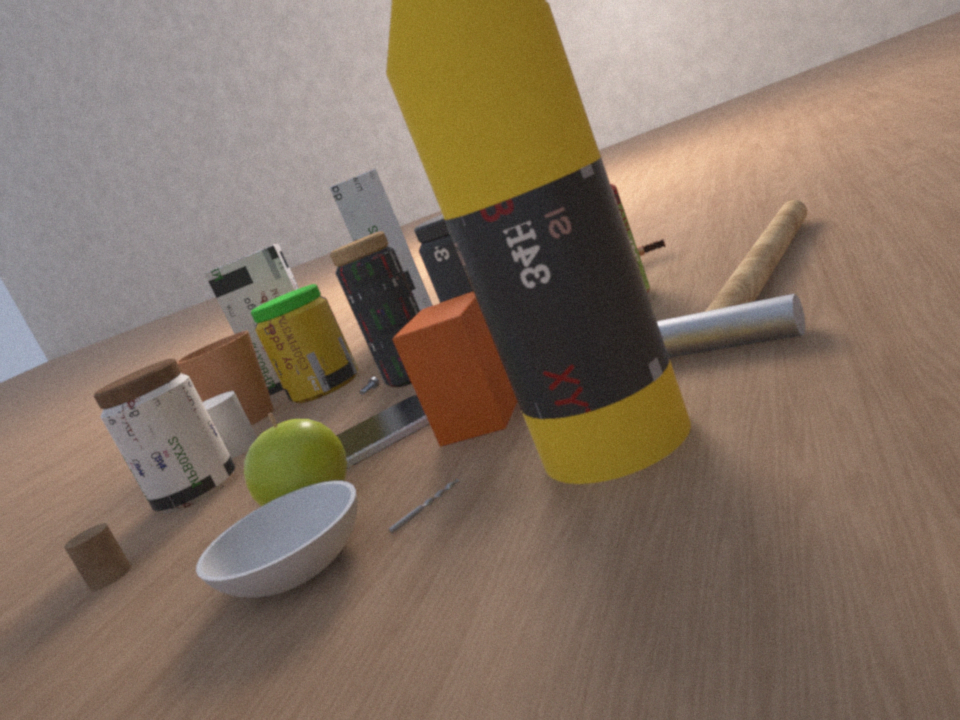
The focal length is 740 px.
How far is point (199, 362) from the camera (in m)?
0.802
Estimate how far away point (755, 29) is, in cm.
304.6
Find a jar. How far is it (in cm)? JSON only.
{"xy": [377, 299], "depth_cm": 70.6}
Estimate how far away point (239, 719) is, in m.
0.317
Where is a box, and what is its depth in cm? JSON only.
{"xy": [456, 370], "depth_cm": 51.1}
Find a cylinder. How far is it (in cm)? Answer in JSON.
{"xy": [98, 557], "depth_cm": 52.6}
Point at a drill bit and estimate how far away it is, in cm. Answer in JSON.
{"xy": [420, 508], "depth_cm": 44.2}
